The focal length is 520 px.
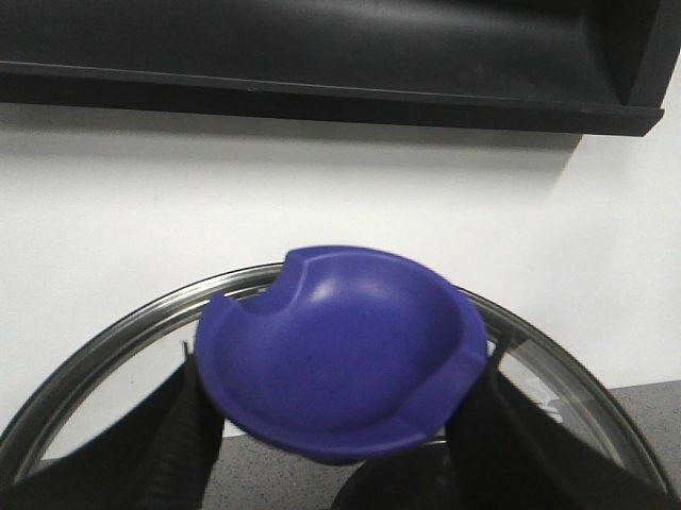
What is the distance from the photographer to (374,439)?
93 mm

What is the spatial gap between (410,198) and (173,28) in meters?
0.231

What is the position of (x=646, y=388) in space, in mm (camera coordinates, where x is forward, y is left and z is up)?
(614, -354, -179)

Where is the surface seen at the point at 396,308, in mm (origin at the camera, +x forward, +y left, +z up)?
(126, -13, -18)

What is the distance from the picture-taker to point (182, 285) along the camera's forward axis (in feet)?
1.381

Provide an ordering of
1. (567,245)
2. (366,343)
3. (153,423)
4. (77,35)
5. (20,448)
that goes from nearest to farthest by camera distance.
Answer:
(153,423) → (366,343) → (20,448) → (77,35) → (567,245)

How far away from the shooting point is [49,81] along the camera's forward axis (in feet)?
0.960

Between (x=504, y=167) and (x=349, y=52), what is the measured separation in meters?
0.197

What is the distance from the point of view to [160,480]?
0.077m

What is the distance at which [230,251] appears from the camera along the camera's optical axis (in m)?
0.423

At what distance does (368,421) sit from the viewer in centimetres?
10.3

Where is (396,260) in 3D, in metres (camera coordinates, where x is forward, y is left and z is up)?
(0.132, -0.014, -0.007)

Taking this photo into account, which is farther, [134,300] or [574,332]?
[574,332]

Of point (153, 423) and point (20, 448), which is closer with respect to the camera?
point (153, 423)

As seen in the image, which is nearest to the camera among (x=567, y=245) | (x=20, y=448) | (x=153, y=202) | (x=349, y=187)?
(x=20, y=448)

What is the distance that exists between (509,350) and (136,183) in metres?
0.292

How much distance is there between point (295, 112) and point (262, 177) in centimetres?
9.0

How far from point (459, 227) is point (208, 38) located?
0.891 feet

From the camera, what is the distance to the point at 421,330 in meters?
0.121

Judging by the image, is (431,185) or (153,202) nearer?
(153,202)

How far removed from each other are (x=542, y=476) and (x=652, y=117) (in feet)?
1.379

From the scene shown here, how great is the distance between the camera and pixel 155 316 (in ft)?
0.576

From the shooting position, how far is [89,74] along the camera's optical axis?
0.294m
